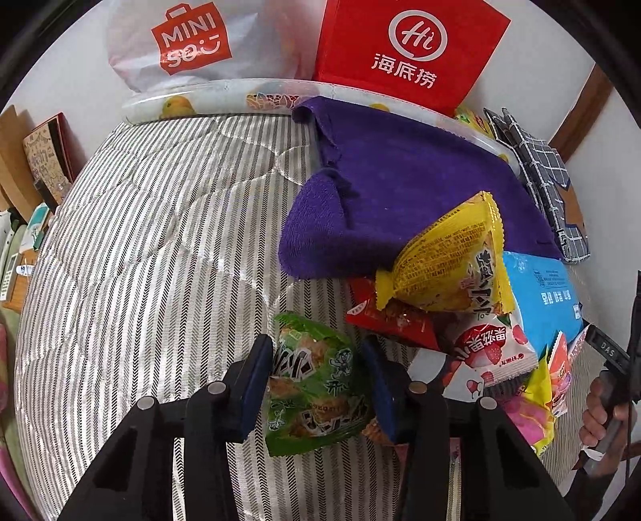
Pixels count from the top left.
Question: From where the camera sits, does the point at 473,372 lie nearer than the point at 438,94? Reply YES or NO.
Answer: YES

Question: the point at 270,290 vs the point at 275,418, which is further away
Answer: point at 270,290

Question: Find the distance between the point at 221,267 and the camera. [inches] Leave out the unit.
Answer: 6.1

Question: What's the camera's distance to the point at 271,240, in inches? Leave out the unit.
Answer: 6.8

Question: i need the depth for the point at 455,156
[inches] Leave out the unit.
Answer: 11.0

